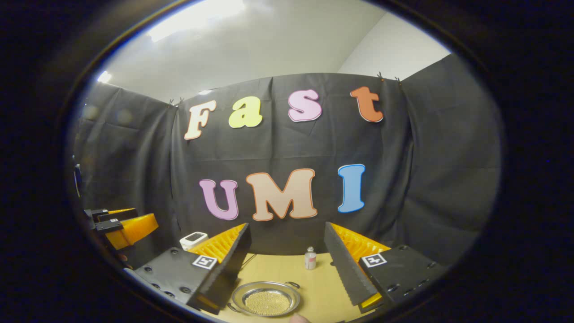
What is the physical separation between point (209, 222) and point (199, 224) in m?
0.105

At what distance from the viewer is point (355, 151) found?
0.722m

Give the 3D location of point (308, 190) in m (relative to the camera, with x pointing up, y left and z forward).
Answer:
(-0.156, -0.111, 0.745)

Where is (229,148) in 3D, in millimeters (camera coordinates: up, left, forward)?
(108, 337, 791)

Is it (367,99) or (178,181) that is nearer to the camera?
(367,99)

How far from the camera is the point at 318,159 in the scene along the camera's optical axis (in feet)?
2.437

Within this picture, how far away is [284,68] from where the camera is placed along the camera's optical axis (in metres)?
1.547

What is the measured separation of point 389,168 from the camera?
2.255ft

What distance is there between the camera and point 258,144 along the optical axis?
0.776m

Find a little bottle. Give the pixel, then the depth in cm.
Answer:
[309,259], 58.5 cm

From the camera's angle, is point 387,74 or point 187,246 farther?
point 387,74

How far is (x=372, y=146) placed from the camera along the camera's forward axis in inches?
28.01

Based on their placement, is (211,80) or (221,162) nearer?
(221,162)

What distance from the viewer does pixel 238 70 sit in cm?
144.0

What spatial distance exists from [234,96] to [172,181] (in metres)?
0.836

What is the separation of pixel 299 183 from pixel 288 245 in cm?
46.0

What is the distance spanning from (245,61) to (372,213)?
217.0 cm

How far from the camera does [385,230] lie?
696mm
